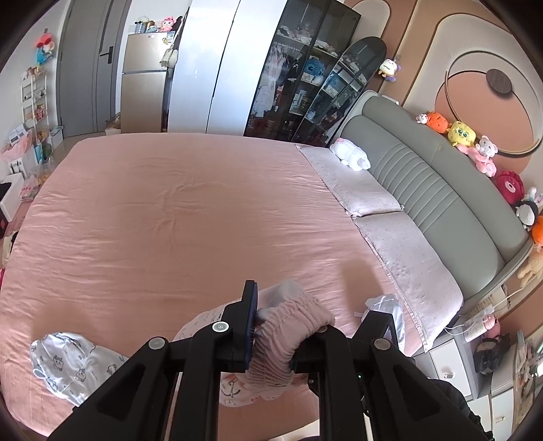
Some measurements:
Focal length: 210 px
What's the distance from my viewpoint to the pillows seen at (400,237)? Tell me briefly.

Depth: 82.0 centimeters.

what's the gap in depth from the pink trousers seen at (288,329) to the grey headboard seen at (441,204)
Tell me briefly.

Looks like 69.5 centimeters.

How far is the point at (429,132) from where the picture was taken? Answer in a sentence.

The camera is 81.6 centimeters from the point at (429,132).

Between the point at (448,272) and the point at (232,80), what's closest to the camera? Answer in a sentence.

It's the point at (448,272).

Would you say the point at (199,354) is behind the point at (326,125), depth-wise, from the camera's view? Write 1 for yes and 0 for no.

0

